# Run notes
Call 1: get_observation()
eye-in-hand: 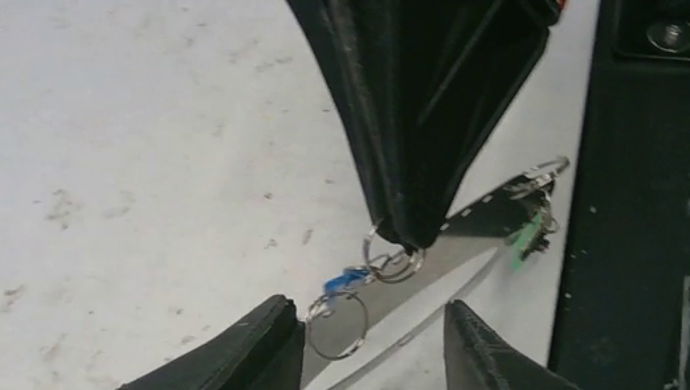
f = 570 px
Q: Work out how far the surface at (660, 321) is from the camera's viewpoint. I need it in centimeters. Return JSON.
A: {"estimate_cm": 28.9}
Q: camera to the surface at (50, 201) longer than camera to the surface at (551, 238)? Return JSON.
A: {"estimate": true}
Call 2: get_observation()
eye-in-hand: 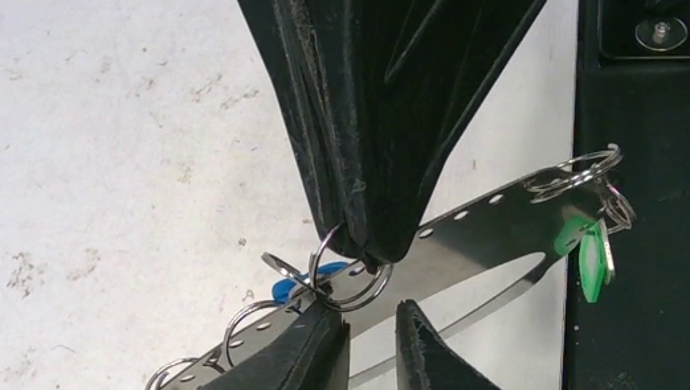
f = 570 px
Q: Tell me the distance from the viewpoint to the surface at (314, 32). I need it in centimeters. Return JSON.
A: {"estimate_cm": 11.5}
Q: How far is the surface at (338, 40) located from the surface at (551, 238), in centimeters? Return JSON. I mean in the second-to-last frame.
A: {"estimate_cm": 21.5}
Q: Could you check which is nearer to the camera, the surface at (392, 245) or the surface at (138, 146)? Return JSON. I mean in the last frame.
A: {"estimate": "surface at (392, 245)"}
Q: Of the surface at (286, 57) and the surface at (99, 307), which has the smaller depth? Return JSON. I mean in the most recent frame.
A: {"estimate": "surface at (286, 57)"}
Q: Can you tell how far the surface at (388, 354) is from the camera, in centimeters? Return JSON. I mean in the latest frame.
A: {"estimate_cm": 29.7}
